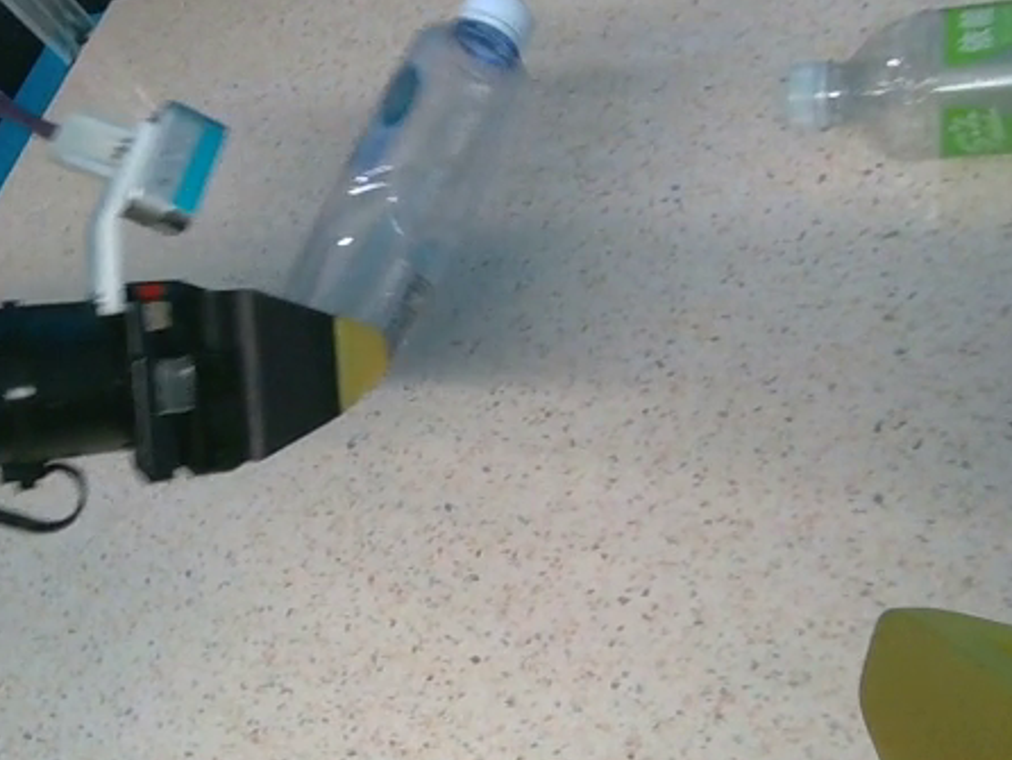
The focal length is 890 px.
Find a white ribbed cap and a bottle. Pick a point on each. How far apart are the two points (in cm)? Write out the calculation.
White ribbed cap: at (491, 5), depth: about 37.2 cm
Bottle: at (1006, 78), depth: about 36.4 cm
Difference across the image: about 21.5 cm
Depth difference = 37.2 - 36.4 = 0.8 cm
Total distance = sqrt(difference across the image^2 + depth difference^2) = sqrt(21.5^2 + 0.8^2) = 21.5 cm
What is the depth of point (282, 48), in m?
0.702
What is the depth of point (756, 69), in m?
0.489
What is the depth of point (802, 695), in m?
0.332
